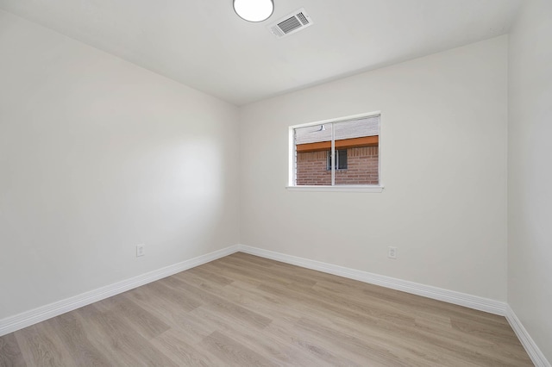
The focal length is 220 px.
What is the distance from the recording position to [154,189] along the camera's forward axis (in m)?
2.69

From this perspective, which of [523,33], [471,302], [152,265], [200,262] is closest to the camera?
[523,33]

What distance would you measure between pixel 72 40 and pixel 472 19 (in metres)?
3.50

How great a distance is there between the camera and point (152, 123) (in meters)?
2.66

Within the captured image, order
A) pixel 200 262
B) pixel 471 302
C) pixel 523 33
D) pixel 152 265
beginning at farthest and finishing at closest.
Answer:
pixel 200 262 > pixel 152 265 > pixel 471 302 > pixel 523 33

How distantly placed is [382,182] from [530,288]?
1.37 m

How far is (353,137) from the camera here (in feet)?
9.39

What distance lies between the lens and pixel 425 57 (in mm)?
2279

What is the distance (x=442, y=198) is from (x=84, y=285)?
11.9 ft

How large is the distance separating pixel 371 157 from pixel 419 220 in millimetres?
898

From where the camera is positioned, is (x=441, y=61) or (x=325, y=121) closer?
(x=441, y=61)

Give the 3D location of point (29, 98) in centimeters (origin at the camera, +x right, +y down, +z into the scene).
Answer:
(-206, -71, 183)

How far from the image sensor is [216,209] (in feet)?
11.4

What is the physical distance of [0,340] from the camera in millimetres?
1620

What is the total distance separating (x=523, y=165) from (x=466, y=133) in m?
0.58

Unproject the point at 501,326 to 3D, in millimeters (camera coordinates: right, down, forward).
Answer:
(1852, 1172, 1796)

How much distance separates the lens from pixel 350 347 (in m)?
1.57

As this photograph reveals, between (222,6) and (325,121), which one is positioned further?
(325,121)

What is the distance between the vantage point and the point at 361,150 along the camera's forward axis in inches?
112

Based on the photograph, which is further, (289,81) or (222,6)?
(289,81)

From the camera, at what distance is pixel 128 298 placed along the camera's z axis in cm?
223

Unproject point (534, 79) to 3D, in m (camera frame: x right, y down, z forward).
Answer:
(1.74, -0.70, 1.48)

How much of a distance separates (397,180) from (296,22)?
187cm
